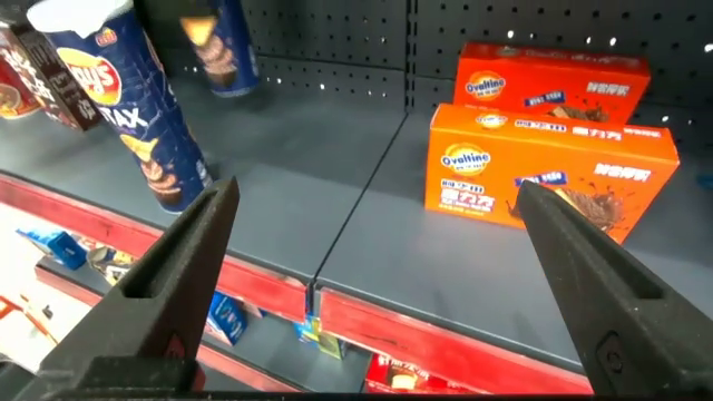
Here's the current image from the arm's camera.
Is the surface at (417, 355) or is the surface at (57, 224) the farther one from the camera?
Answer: The surface at (57, 224) is more distant.
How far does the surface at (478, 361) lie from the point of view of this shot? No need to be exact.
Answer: I'd estimate 28 cm.
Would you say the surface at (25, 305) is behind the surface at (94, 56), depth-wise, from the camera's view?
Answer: yes
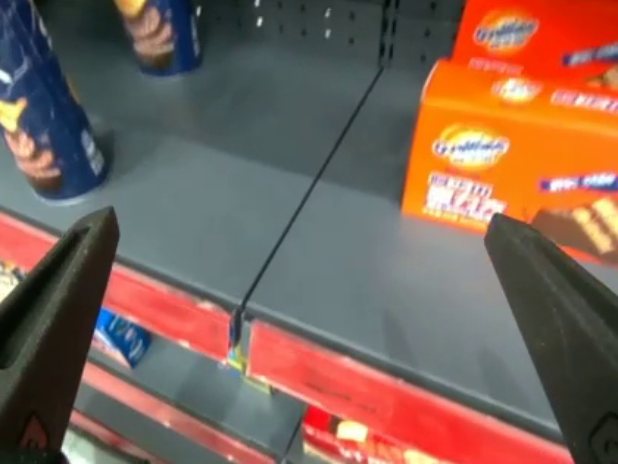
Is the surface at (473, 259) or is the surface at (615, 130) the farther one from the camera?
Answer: The surface at (473, 259) is more distant.
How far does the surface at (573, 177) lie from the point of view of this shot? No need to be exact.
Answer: I'd estimate 28 cm.
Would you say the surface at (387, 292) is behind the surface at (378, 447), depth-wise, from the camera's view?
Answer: no
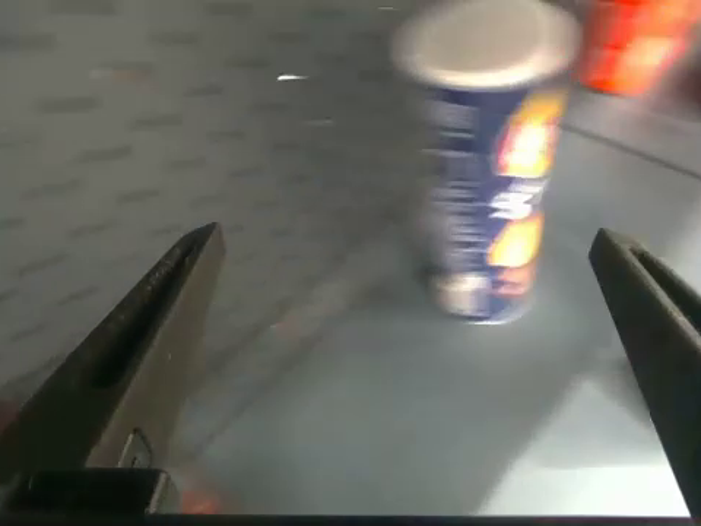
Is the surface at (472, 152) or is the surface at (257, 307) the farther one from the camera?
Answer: The surface at (257, 307) is more distant.
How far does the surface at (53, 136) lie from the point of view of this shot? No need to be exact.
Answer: I'd estimate 19 cm.
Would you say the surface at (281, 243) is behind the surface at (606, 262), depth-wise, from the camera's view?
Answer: yes
